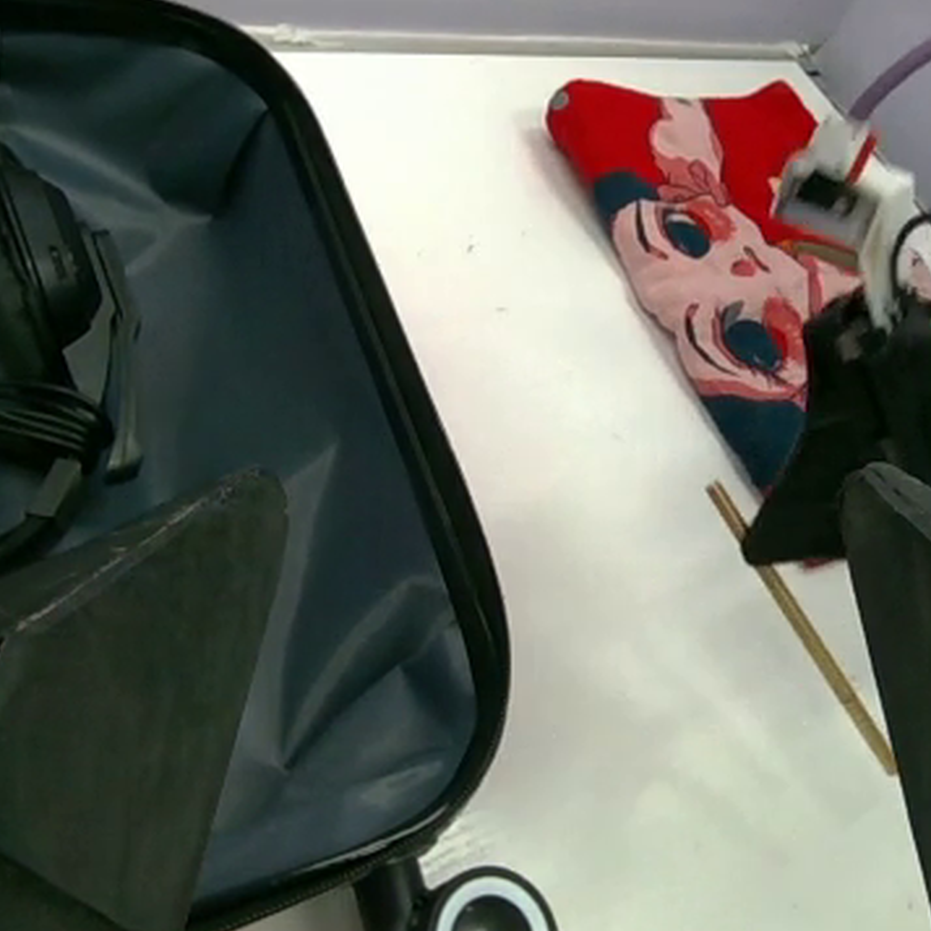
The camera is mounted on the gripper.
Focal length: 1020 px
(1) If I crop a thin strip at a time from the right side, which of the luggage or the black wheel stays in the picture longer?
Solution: the luggage
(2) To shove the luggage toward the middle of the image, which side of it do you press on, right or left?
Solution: left
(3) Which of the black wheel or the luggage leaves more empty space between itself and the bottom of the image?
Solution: the luggage
